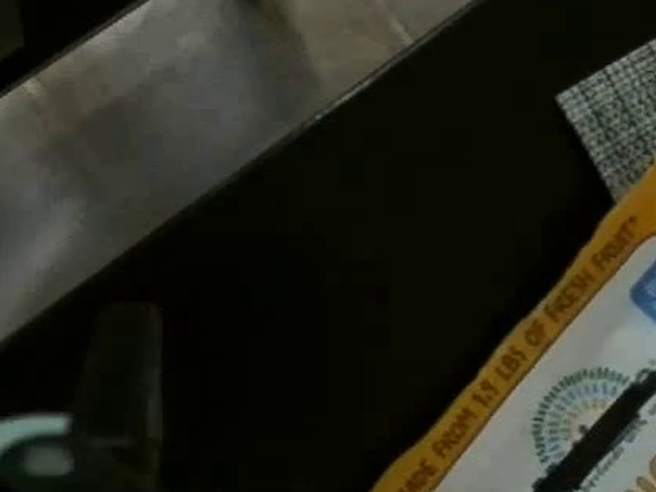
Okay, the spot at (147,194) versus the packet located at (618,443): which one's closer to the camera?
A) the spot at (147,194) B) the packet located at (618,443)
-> B) the packet located at (618,443)
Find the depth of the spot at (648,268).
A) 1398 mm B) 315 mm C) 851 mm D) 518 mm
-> B) 315 mm
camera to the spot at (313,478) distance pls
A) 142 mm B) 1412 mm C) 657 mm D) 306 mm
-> D) 306 mm
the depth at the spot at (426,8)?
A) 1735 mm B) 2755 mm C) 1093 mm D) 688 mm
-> C) 1093 mm
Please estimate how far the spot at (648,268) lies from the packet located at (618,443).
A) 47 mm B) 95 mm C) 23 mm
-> A) 47 mm
